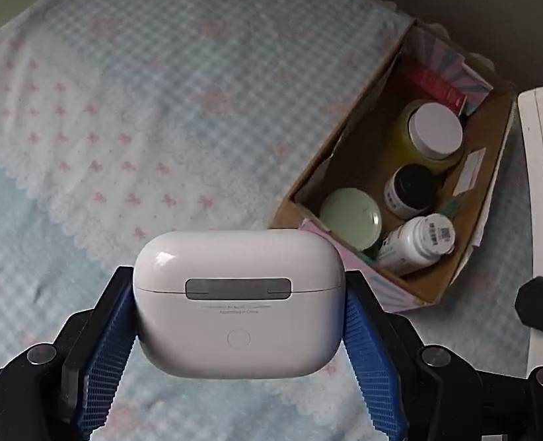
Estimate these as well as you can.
A string stretched from pixel (x=218, y=95) to pixel (x=399, y=230) would measure 10.6 in.
The camera sees pixel (x=512, y=353) at a depth of 17.2 in.
Measured in 3D, the distance from pixel (x=14, y=21) to pixel (x=418, y=393) is 25.0 in.
Given pixel (x=399, y=230) and pixel (x=418, y=393), the farther one from the lens is pixel (x=399, y=230).
